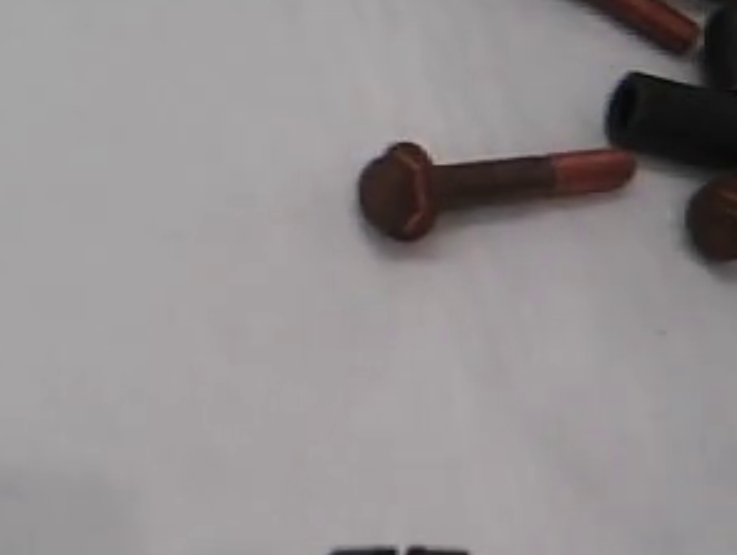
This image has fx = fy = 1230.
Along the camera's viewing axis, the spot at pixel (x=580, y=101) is 32.6 centimetres out.
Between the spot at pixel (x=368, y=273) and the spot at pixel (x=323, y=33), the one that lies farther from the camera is the spot at pixel (x=323, y=33).
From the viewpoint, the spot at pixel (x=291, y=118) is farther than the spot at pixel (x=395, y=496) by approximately 6.0 centimetres.
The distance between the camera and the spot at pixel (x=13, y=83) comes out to 27.7 centimetres.
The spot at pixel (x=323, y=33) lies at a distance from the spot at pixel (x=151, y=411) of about 12.6 centimetres.
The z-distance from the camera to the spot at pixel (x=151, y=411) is 23.0 centimetres.
